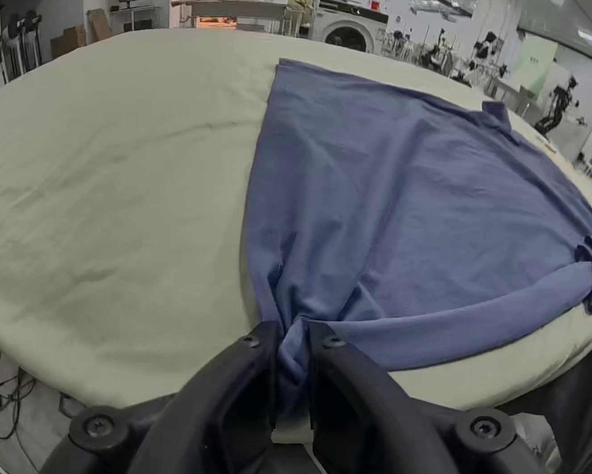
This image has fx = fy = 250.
How far from the camera would you say pixel 210,126 is? about 211 millimetres
which is deeper pixel 387,131 or pixel 206,178 pixel 387,131
distance from camera to pixel 298,67? about 371 millimetres
I need to know: is pixel 380,18 over 3000 millimetres from the camera? True or false? false
between pixel 313,118 and pixel 341,23 which is further from camera pixel 341,23
How far is pixel 206,178 to pixel 210,126? about 77 millimetres
